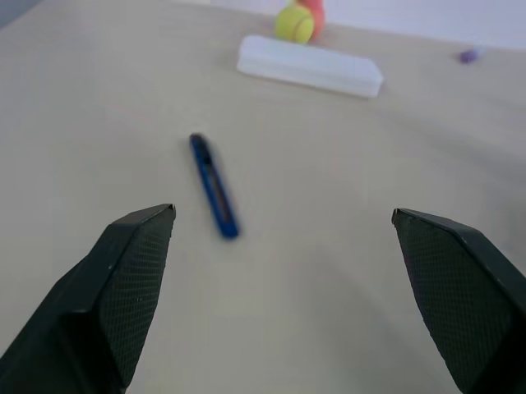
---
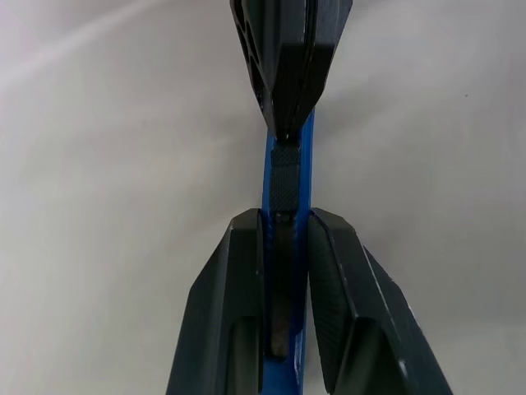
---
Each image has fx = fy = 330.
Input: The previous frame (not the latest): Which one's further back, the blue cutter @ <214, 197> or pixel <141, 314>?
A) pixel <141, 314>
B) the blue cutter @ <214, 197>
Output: B
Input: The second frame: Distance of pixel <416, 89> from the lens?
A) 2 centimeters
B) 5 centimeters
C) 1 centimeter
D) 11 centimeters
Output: D
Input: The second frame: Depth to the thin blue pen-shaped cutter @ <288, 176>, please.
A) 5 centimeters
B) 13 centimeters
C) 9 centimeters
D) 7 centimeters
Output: C
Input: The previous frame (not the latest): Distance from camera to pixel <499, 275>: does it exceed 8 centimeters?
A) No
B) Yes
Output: A
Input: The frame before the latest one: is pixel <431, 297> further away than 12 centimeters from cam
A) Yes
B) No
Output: B
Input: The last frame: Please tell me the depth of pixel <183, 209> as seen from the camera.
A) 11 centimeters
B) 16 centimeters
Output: A
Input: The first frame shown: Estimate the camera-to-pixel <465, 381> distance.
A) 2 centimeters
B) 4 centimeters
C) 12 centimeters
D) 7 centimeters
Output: D
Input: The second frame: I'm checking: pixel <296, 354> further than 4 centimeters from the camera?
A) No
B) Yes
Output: B
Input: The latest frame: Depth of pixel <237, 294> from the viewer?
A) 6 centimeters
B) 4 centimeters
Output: A
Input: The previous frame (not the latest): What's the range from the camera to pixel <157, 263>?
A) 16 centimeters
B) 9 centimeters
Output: B
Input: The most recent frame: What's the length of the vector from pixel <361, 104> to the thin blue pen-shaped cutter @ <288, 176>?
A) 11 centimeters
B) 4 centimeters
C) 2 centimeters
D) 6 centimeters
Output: B
